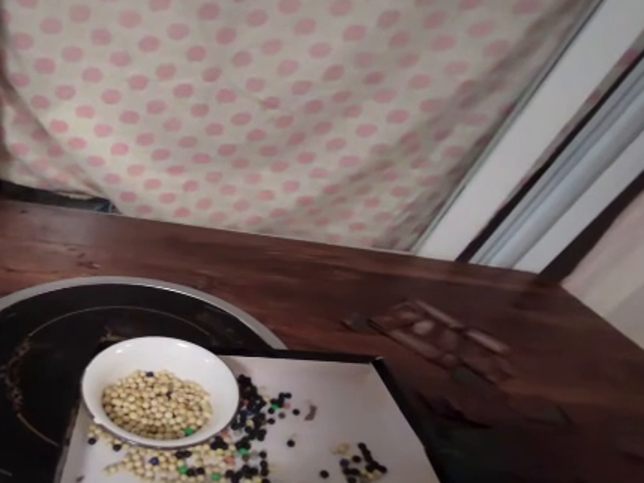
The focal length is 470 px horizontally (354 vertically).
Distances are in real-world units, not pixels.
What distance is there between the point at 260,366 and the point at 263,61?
1.609ft

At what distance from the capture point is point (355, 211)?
86.0 cm

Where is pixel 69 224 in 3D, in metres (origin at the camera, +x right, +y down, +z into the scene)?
(-0.339, -0.032, 0.583)

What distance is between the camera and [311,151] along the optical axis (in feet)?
2.412

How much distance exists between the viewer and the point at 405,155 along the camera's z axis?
77.6 centimetres

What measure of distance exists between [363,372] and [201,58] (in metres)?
0.516

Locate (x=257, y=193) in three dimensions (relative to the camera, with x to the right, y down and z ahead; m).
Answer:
(-0.102, -0.101, 0.750)

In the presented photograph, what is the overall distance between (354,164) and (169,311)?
425mm

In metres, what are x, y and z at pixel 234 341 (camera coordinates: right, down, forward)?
(-0.084, 0.128, 0.455)

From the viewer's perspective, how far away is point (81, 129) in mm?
592

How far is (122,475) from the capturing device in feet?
0.943

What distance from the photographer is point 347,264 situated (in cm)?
70.7

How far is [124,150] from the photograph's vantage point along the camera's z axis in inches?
25.00

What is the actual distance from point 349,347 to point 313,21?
507 mm

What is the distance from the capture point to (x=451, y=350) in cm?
56.5

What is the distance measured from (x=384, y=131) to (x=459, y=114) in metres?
0.104

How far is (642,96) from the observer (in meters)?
0.722
